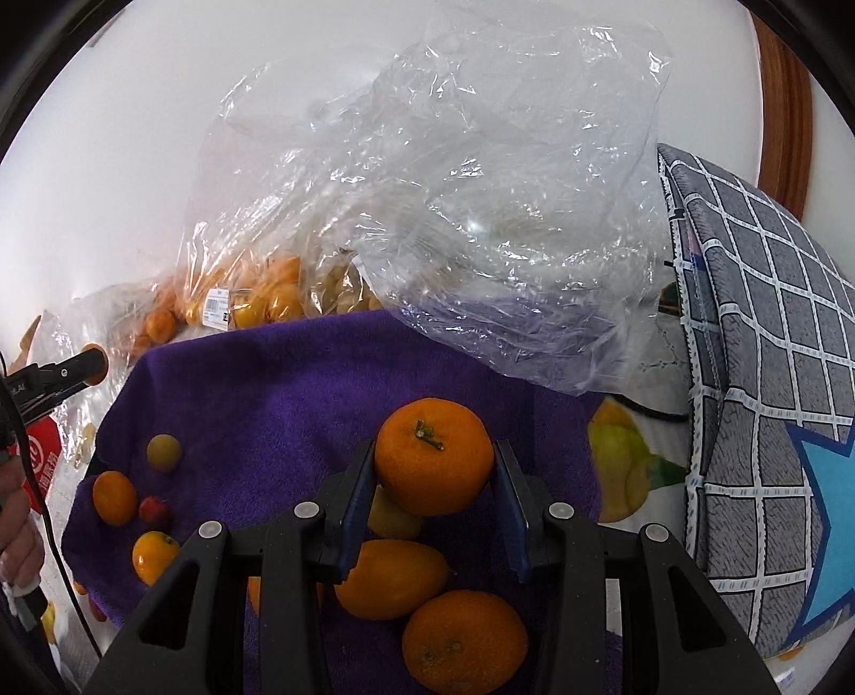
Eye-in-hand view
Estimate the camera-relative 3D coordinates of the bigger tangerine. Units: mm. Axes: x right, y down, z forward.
(1, 30, 98)
